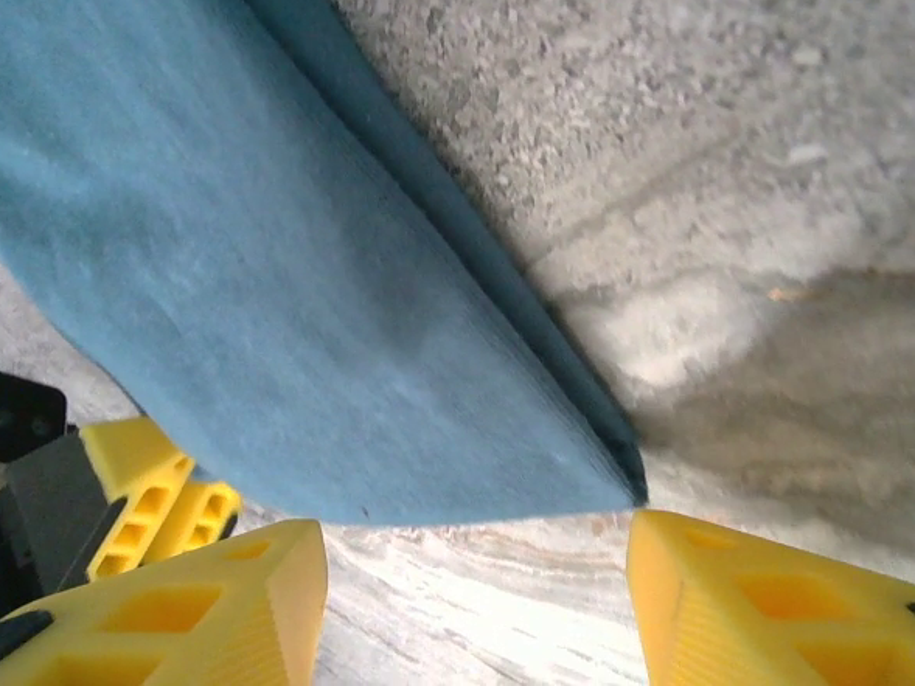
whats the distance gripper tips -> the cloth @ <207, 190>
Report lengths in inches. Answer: Something like 3.0 inches.
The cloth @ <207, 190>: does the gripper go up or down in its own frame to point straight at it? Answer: It's up in the gripper's frame.
